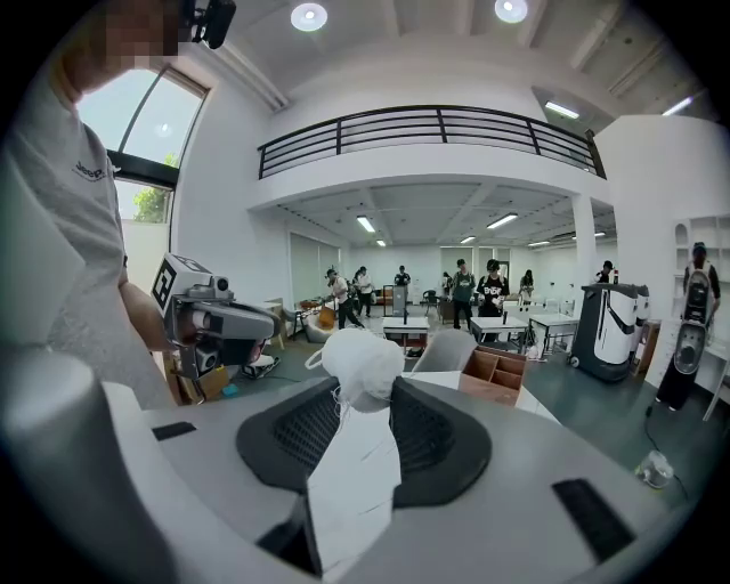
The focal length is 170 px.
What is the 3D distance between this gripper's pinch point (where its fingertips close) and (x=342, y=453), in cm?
38.2

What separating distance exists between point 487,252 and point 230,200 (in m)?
7.079

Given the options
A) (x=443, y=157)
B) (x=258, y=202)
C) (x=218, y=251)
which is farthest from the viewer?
(x=258, y=202)

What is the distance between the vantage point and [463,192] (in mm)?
2583

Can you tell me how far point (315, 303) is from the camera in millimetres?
4462

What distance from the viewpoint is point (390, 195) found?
2.939m

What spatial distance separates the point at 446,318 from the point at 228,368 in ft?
15.679

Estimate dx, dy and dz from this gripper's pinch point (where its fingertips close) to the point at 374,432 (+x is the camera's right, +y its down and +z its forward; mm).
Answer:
(25, 307, 267)

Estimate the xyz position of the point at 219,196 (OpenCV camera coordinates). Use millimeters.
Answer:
(-2167, -1421, 1848)

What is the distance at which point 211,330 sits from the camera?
143mm

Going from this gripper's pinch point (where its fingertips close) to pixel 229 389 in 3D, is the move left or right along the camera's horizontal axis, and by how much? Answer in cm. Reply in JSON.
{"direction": "left", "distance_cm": 146.0}

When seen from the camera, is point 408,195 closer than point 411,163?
No

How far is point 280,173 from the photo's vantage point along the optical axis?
2.174 m

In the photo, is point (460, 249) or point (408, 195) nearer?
point (408, 195)

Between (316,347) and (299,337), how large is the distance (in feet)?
2.597

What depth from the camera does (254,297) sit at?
2.716 meters

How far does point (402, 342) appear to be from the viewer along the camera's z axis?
2410 mm

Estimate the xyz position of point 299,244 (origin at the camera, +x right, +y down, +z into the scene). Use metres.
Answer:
(-1.723, -1.239, 4.073)

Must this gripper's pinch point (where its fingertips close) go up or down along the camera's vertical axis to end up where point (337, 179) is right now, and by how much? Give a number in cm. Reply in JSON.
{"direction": "up", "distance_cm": 156.4}

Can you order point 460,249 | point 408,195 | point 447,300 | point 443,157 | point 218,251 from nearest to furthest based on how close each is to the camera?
1. point 443,157
2. point 218,251
3. point 408,195
4. point 447,300
5. point 460,249

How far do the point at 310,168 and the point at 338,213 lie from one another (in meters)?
1.749

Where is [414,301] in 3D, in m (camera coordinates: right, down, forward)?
(1.531, 0.261, 5.497)

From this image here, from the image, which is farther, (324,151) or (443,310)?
(443,310)

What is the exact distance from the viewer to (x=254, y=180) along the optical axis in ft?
7.970

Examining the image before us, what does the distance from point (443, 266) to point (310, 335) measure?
173.48 inches

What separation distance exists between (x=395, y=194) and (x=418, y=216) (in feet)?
4.319

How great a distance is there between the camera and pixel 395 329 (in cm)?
215.3
